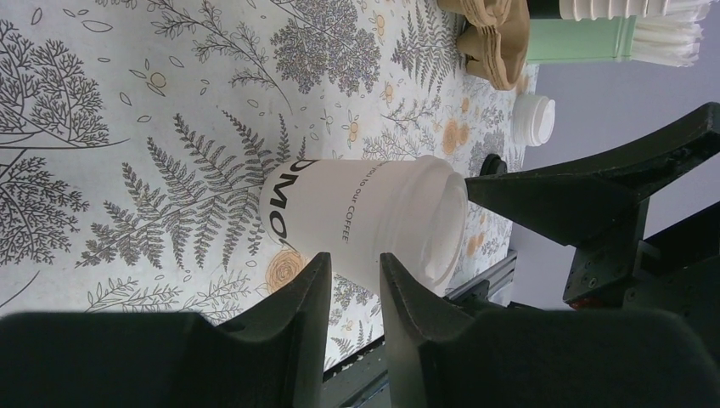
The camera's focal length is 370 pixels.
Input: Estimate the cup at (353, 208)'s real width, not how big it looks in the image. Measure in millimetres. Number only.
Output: 70
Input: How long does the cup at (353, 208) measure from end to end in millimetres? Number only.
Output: 134
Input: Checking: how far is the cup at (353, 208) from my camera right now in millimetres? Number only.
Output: 191
